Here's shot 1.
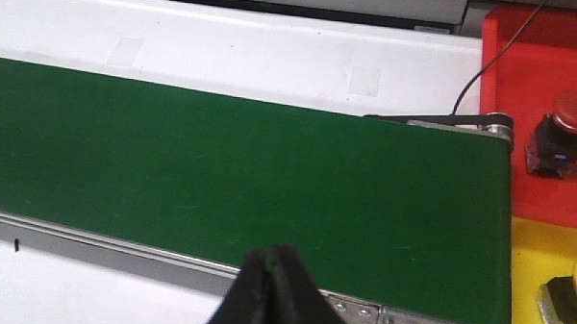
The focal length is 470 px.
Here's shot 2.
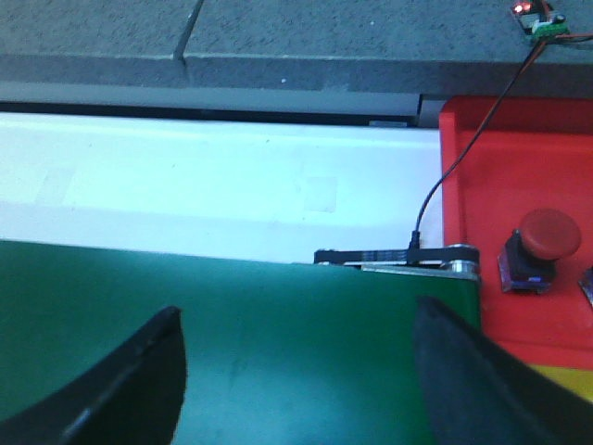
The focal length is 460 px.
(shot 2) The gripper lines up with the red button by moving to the right.
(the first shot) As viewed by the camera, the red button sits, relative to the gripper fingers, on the right.
